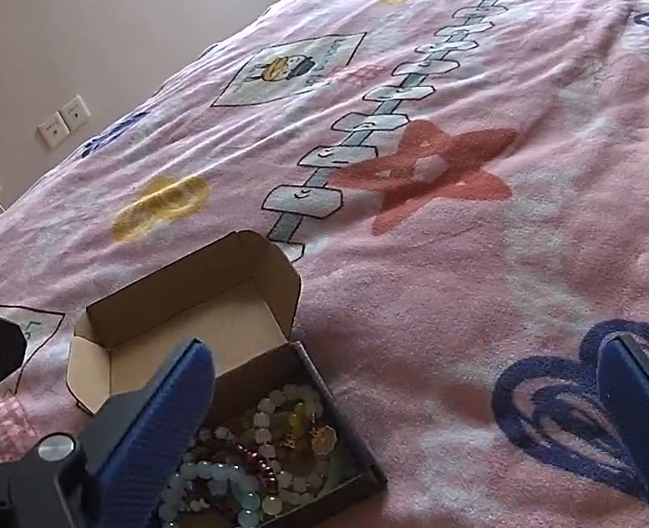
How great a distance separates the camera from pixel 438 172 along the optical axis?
17.19 inches

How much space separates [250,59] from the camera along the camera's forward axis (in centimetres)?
77.0

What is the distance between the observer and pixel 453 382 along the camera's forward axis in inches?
11.87

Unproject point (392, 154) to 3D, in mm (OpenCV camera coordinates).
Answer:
(63, -102, 472)

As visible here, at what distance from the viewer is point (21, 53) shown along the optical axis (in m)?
1.267

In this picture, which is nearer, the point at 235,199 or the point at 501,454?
the point at 501,454

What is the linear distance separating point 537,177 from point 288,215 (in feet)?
0.726

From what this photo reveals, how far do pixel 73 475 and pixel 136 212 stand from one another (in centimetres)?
50.4

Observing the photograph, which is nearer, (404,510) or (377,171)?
(404,510)

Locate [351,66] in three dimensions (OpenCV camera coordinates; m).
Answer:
(0.032, -0.263, 0.652)

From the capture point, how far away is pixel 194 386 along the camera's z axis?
11.9 centimetres

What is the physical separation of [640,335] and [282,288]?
0.776 ft

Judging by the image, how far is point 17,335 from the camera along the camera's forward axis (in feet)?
0.489

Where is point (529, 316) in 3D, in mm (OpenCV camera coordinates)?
(129, 36, 308)

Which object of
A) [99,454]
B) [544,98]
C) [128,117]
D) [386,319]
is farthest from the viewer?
[128,117]

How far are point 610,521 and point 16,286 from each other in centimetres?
60.9

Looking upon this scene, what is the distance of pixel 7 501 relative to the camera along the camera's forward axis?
0.227 ft

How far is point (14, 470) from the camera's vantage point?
76 millimetres

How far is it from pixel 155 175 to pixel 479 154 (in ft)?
1.254

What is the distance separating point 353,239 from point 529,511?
25.2 centimetres

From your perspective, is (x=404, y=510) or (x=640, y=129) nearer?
(x=404, y=510)

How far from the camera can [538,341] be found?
29.4 cm

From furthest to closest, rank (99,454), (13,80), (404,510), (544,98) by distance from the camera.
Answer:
(13,80) → (544,98) → (404,510) → (99,454)
